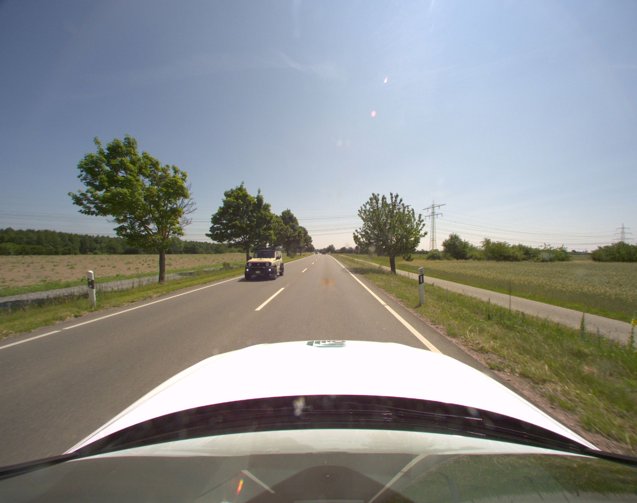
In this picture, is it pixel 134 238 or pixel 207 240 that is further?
pixel 207 240

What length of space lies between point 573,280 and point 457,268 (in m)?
12.1

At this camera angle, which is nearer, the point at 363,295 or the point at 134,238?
the point at 363,295

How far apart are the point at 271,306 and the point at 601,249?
68896 millimetres

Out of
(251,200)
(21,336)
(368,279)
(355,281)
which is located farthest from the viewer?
(251,200)

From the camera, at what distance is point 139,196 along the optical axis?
12.5 meters

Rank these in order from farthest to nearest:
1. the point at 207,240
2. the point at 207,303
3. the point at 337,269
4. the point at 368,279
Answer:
the point at 207,240 → the point at 337,269 → the point at 368,279 → the point at 207,303

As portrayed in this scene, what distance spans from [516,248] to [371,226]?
40.3 m

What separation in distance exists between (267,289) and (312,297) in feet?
8.67

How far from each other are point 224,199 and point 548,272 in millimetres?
31752

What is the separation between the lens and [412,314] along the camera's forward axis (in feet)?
18.4

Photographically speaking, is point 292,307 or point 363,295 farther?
point 363,295

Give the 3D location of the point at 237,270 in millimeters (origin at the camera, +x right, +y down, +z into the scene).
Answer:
(-7373, 1719, 20651)

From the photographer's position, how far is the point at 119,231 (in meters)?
11.7

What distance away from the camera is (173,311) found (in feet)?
20.7

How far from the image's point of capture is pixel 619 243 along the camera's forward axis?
4690 cm

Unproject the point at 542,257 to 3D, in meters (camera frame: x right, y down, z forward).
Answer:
(41.80, 1.34, 45.49)

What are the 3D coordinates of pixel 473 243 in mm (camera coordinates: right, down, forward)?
(31482, -1488, 49982)

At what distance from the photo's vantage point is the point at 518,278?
1578 centimetres

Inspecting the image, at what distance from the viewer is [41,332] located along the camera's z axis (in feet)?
15.4

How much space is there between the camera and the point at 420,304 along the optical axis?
6.66m

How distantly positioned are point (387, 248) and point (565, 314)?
10.8 meters

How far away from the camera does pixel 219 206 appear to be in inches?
1072
